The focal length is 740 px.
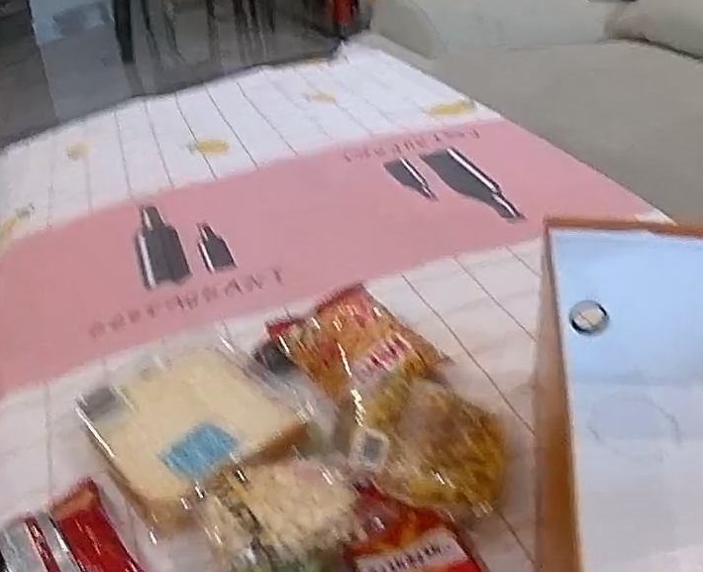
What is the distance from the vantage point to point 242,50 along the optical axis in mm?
3182

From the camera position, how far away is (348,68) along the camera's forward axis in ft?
3.653

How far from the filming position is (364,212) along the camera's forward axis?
688mm

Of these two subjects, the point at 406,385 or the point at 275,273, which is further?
the point at 275,273

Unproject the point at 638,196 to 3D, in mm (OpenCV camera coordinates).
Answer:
(274, -94, 682)

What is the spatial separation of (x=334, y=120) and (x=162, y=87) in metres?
2.110

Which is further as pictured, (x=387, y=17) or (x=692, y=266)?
(x=387, y=17)

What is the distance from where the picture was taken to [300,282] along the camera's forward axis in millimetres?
596

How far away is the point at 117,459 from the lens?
16.04 inches

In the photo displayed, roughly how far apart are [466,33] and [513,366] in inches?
34.33

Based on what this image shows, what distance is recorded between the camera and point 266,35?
11.057 ft

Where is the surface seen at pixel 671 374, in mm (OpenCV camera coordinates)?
(206, 52, 445)

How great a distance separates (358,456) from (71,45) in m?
4.260

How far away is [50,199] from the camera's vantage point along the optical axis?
83.1 cm

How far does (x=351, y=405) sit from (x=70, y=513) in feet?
0.565

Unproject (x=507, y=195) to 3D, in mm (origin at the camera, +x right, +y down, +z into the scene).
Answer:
(146, -88, 694)

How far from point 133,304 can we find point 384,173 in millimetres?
294

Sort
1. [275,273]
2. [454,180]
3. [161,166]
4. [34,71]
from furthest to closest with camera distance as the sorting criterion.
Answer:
[34,71] → [161,166] → [454,180] → [275,273]

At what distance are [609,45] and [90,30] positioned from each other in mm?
3864

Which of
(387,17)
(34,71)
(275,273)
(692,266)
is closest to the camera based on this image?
(692,266)

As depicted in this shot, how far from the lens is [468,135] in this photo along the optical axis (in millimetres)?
829

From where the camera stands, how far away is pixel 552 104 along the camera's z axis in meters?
0.907

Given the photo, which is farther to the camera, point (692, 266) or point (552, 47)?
point (552, 47)
